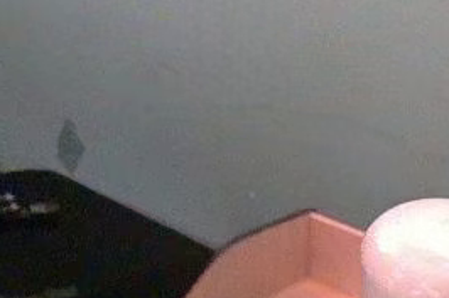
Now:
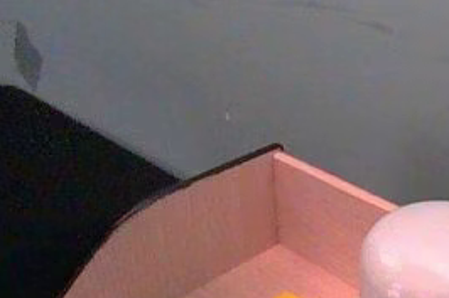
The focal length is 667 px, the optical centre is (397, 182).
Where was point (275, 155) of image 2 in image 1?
[311, 215]
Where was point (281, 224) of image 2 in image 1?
[312, 264]
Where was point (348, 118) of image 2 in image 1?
[350, 197]
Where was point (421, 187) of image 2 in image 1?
hidden
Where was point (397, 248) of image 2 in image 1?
moved
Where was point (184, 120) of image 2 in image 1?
[214, 199]
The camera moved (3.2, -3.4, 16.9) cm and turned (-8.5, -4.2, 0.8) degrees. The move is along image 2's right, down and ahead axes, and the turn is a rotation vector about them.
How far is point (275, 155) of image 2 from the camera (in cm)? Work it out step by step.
Match in image 1: (311, 215)
Lens distortion: small
Corrected for the turn = (311, 215) rotated by (8.5, 4.2, -0.8) degrees = (360, 117)
Shift in x = 360 − 275 = 85 px
Pixels from centre = 360 − 397 = -37 px
Depth = (focal length × move right − pixels from centre × move ahead) / shift = (667 × 3.2 − (-37) × 16.9) / 85 = (2134.4 − (-625.3)) / 85 = 2759.7 / 85 = 32.5 cm
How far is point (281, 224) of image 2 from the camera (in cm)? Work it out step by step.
Match in image 1: (312, 264)
Lens distortion: small
Corrected for the turn = (312, 264) rotated by (8.5, 4.2, -0.8) degrees = (362, 165)
Shift in x = 362 − 281 = 81 px
Pixels from centre = 362 − 397 = -35 px
Depth = (focal length × move right − pixels from centre × move ahead) / shift = (667 × 3.2 − (-35) × 16.9) / 81 = (2134.4 − (-591.5)) / 81 = 2725.9 / 81 = 33.7 cm
